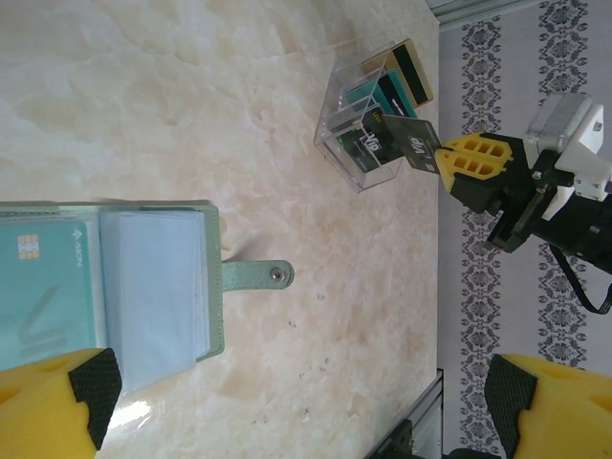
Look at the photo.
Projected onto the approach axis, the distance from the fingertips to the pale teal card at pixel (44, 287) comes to 2.9 inches.
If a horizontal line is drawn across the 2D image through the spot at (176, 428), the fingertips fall above it.
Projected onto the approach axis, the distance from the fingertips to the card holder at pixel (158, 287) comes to 4.5 inches.
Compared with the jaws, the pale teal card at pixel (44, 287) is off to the left.
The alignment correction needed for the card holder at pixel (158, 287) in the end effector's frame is 3.3 inches to the left and 2.1 inches down.
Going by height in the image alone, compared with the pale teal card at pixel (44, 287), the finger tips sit lower.
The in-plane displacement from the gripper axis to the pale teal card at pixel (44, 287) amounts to 4.7 inches to the left and 1.0 inches down.
